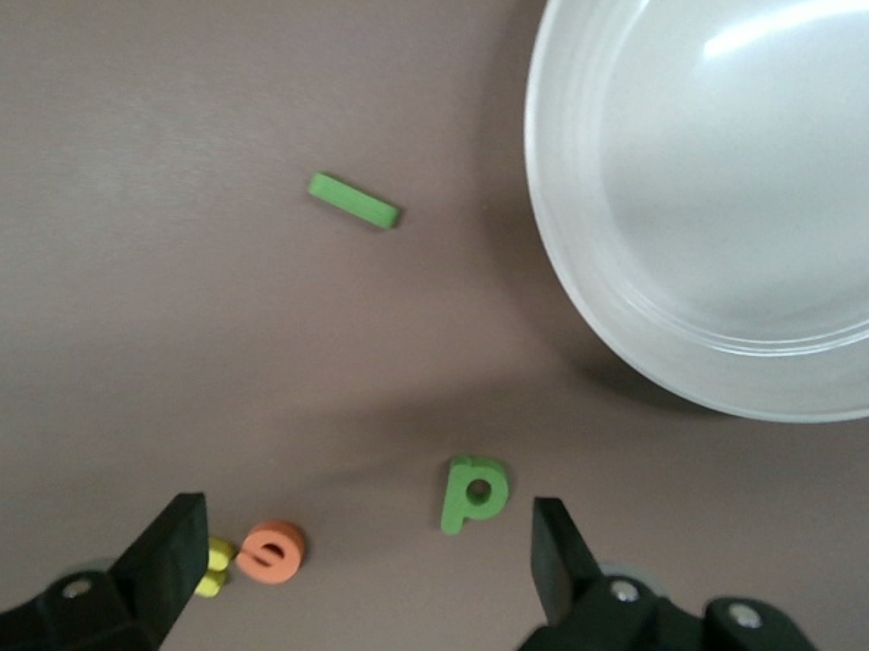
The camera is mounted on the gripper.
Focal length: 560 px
the plate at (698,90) left-right relation to gripper = Right.
TCP vertical move in camera frame for the plate = Up.
